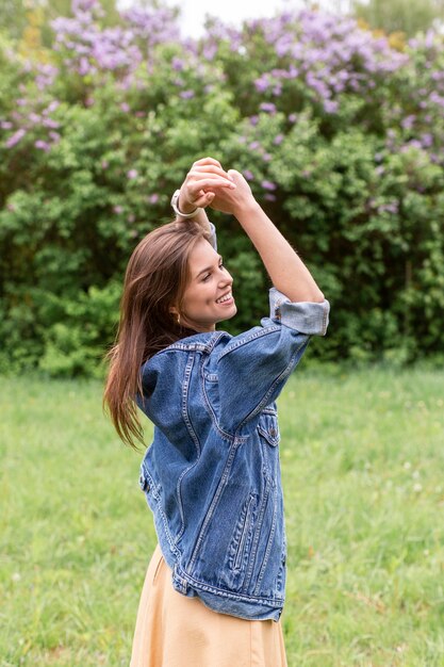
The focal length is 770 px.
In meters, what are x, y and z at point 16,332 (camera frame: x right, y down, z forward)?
(-2.11, -0.01, 7.87)

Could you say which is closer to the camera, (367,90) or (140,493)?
(140,493)

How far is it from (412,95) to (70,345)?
14.2 feet

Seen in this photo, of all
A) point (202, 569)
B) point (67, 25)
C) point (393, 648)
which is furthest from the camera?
point (67, 25)

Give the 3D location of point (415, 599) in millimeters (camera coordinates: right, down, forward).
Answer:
(739, 1013, 2930)

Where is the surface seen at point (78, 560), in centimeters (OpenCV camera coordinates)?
(-62, 98, 331)

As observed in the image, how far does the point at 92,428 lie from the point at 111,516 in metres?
1.47

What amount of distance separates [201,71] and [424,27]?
16.6 m

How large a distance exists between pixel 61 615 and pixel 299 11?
22.0 ft

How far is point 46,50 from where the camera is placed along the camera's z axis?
26.4ft

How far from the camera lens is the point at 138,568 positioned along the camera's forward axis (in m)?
3.23

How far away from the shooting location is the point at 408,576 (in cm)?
302

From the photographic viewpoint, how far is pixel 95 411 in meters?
5.70

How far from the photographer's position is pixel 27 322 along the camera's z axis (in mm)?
7953

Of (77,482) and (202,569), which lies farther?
(77,482)

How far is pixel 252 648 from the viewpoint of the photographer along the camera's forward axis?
1.54m

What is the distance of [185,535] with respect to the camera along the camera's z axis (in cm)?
158

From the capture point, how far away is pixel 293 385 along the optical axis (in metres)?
6.50

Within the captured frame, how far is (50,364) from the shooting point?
723 centimetres

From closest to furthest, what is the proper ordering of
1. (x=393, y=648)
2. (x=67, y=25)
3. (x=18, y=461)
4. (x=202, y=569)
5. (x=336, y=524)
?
1. (x=202, y=569)
2. (x=393, y=648)
3. (x=336, y=524)
4. (x=18, y=461)
5. (x=67, y=25)

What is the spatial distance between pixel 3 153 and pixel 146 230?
177cm

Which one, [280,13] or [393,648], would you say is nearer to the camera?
[393,648]

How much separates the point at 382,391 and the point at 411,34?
17574mm
